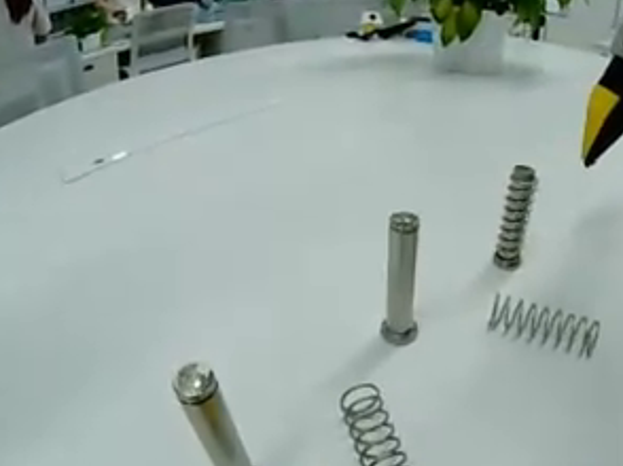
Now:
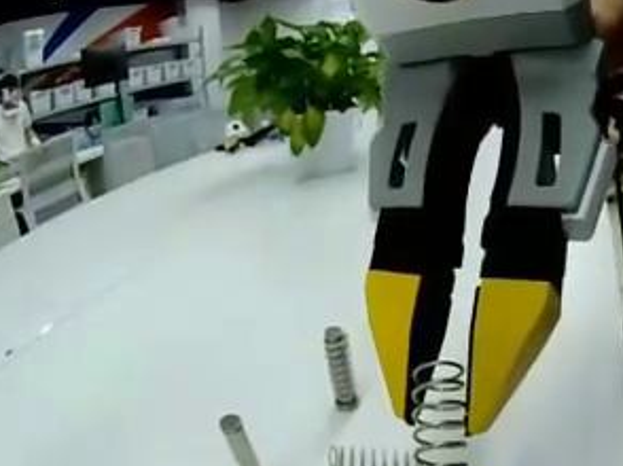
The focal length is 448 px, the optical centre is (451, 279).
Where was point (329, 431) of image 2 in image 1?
[484, 283]
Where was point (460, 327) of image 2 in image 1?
[620, 228]
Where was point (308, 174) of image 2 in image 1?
[451, 68]
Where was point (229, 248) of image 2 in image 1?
[367, 109]
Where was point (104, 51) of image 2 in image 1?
out of view
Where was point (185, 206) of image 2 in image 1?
[315, 71]
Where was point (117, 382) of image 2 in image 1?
[227, 199]
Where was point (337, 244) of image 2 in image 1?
[487, 129]
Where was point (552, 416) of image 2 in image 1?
out of view
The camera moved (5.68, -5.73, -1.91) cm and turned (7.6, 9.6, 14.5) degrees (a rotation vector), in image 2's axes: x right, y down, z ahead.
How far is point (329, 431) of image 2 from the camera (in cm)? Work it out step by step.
Match in image 1: (484, 283)
Lens distortion: too large to triangulate
Estimated depth ≈ 26.0 cm
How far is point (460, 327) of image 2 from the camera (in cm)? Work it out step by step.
Match in image 1: (620, 228)
Lens distortion: too large to triangulate
Estimated depth ≈ 36.2 cm
